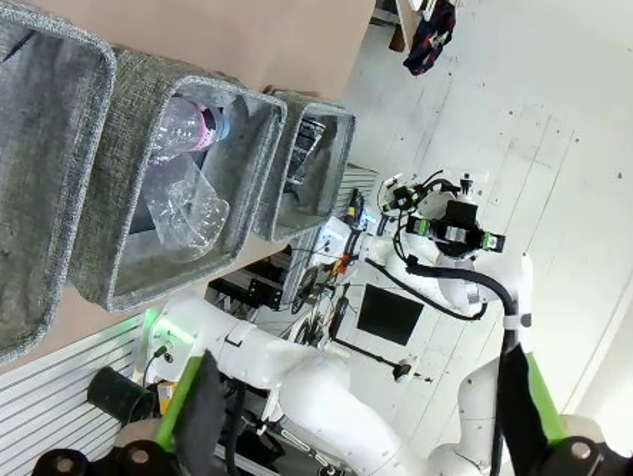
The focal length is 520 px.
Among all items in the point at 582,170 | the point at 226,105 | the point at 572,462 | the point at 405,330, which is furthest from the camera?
the point at 582,170

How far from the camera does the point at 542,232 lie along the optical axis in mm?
3527

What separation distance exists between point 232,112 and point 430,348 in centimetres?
345.5

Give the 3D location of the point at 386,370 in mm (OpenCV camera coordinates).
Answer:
(536, 1026, 3892)

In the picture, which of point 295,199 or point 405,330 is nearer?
point 295,199

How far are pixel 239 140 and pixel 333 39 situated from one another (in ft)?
1.206

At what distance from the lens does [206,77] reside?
418 millimetres

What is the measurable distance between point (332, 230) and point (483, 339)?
6.881ft

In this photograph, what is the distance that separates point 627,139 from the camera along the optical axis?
3.285m

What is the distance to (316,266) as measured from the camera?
2.346 metres

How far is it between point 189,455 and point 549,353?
402.0 cm

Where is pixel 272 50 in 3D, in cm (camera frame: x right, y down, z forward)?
(-6.3, -26.2, 69.4)

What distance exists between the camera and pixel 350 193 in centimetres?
240.6

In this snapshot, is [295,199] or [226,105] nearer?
[226,105]

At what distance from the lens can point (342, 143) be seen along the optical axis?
0.970 m

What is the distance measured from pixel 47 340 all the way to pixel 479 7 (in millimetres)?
3687

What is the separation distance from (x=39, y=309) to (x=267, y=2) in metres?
0.473

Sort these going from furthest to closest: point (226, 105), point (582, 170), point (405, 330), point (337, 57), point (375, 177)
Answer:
point (582, 170), point (405, 330), point (375, 177), point (337, 57), point (226, 105)

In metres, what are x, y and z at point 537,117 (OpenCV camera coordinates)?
(1.582, -0.857, 3.418)

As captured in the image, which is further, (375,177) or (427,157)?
(427,157)

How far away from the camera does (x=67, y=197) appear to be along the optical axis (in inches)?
12.75

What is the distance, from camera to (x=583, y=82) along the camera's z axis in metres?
3.298

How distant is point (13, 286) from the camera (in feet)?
1.141
